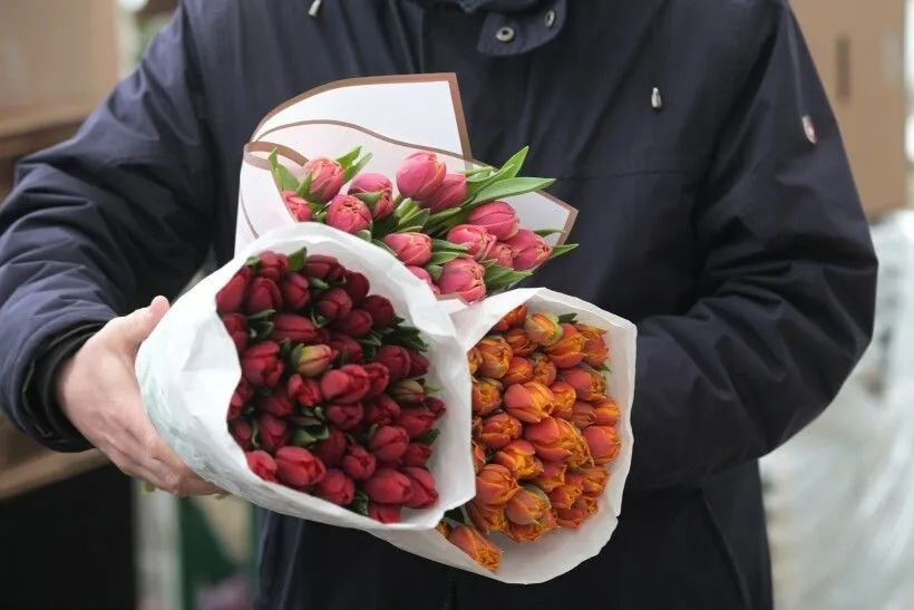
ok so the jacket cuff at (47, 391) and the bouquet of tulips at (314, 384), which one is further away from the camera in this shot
The jacket cuff

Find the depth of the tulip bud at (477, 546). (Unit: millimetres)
1302mm

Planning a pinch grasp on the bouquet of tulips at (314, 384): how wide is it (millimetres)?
244mm

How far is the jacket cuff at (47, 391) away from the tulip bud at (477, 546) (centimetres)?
44.6cm

